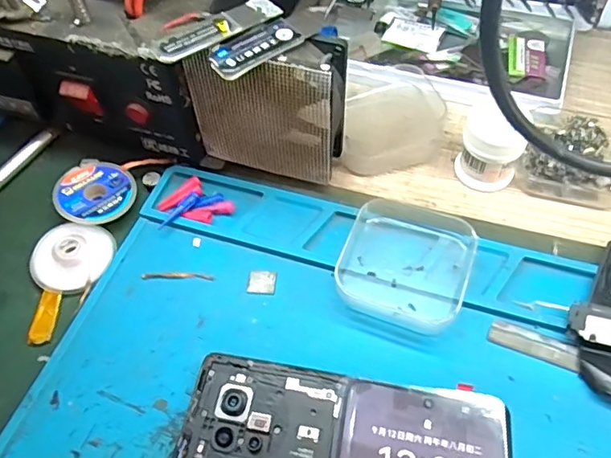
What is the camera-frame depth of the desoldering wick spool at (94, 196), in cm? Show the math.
Opposite edges: (51, 193), (137, 192)
True size parallel to the image plane: about 5.1 cm
Apparent size = sqrt((137 - 51)^2 + (193 - 192)^2) = 86 px
Focal length: about 520 px
Depth = focal length * true size / apparent size = 520 * 5.1 / 86 = 30.8 cm
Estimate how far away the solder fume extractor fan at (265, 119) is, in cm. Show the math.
Opposite edges: (183, 69), (346, 69)
True size parallel to the image plane: about 9.0 cm
Apparent size = 346 - 183 = 163 px
Depth = focal length * true size / apparent size = 520 * 9.0 / 163 = 28.7 cm
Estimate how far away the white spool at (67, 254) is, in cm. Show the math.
Opposite edges: (29, 257), (112, 257)
True size parallel to the image plane: about 4.6 cm
Apparent size = 112 - 29 = 83 px
Depth = focal length * true size / apparent size = 520 * 4.6 / 83 = 28.8 cm
